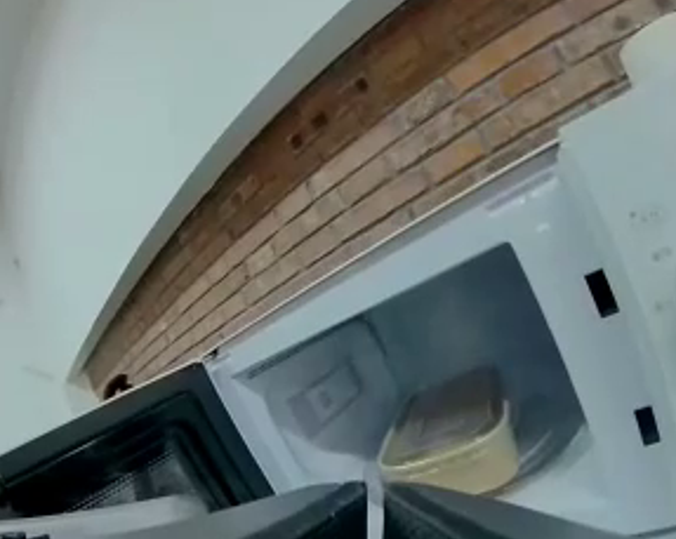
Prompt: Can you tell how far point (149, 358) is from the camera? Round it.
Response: 147 cm

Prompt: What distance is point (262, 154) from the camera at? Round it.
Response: 87 cm

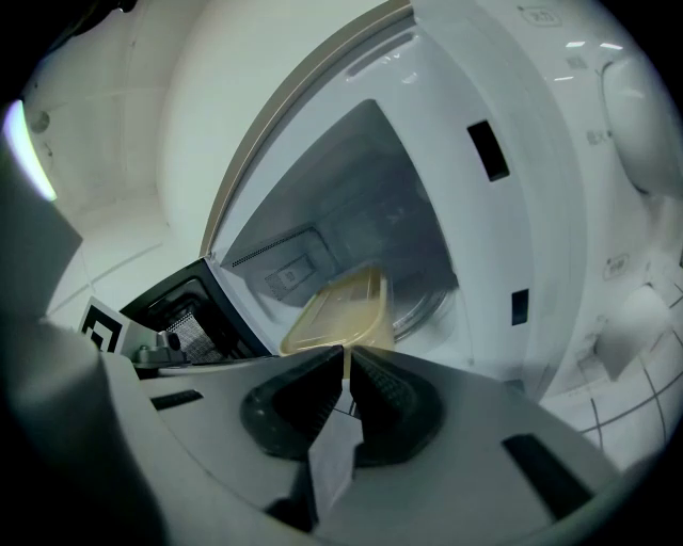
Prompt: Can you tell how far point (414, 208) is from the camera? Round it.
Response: 29 cm

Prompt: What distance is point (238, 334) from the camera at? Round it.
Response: 23 cm

